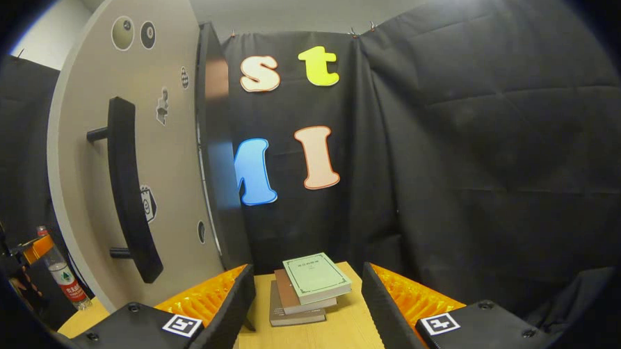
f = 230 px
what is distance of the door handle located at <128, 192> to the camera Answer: roughly 105 mm
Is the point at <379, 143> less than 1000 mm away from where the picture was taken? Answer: yes
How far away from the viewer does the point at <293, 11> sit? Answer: roughly 873 mm
